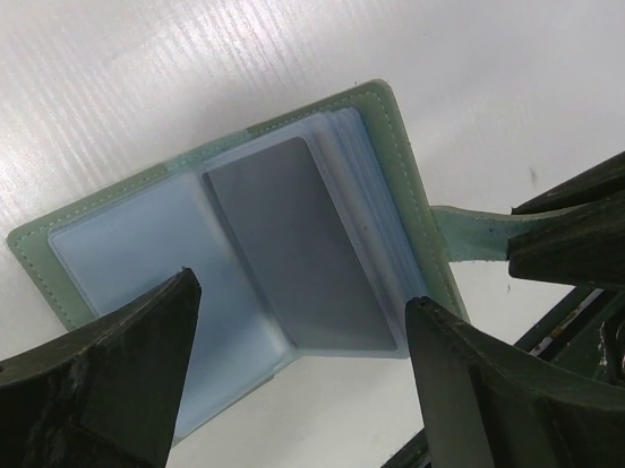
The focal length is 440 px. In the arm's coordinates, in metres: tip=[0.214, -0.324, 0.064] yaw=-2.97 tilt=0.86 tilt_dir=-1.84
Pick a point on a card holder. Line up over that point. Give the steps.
Card holder: at (264, 209)
Going straight down, the gripper lands at: (261, 286)
Error right in the picture ≈ -0.005 m
Error up in the picture ≈ 0.032 m
Picture right, in the arm's axes = (cos(yaw), sin(yaw)) = (cos(-2.97), sin(-2.97)) = (-0.985, -0.171)
Picture up, in the arm's axes = (-sin(yaw), cos(yaw)) = (0.171, -0.985)
Move = error right × picture right + error up × picture up = -0.005 × (-0.985, -0.171) + 0.032 × (0.171, -0.985) = (0.010, -0.031) m
New position = tip + move = (0.214, -0.324) + (0.010, -0.031) = (0.224, -0.355) m
Length of the move = √(0.010² + (-0.031)²) = 0.033 m
Already lined up (within 0.02 m)? 0.033 ≥ 0.02, so no
